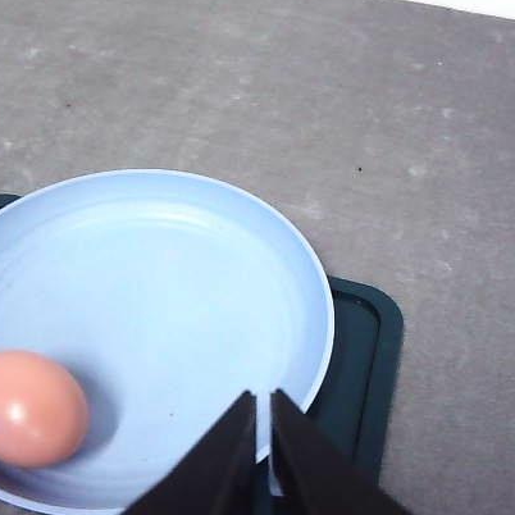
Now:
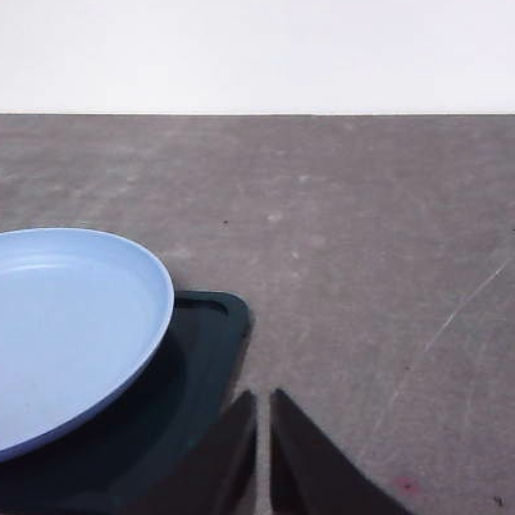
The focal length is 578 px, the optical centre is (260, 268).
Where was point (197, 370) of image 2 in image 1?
[350, 394]
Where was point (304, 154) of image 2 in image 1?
[446, 73]
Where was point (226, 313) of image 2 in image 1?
[377, 318]
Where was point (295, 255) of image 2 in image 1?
[445, 235]
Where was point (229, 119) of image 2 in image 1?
[353, 0]
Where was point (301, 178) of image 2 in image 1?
[445, 113]
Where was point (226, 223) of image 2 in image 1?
[361, 171]
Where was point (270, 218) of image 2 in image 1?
[412, 172]
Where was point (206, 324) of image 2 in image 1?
[354, 327]
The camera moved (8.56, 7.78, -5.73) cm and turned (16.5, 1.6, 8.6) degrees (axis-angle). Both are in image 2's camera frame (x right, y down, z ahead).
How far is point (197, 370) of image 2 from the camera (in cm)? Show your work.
Match in image 1: (350, 394)
Lens distortion: small
With the camera's turn undone = (350, 394) rotated by (-16.5, -1.6, -8.6) degrees = (376, 568)
Disparity in y = 568 − 370 = 198 px
Pixels from centre = 568 − 268 = 300 px
Depth = (focal length × move down − pixels from centre × move ahead) / disparity = (578 × 7.78 − 300 × (-5.73)) / 198 = (4496.84 − (-1719)) / 198 = 6215.84 / 198 = 31.4 cm
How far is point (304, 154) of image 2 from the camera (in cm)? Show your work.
Match in image 1: (446, 73)
Lens distortion: small
With the camera's turn undone = (446, 73) rotated by (-16.5, -1.6, -8.6) degrees = (401, 224)
Disparity in x = 401 − 304 = 97 px
Pixels from centre = 401 − 260 = 141 px
Depth = (focal length × move right − pixels from centre × move ahead) / disparity = (578 × 8.56 − 141 × (-5.73)) / 97 = (4947.68 − (-807.93)) / 97 = 5755.61 / 97 = 59.3 cm
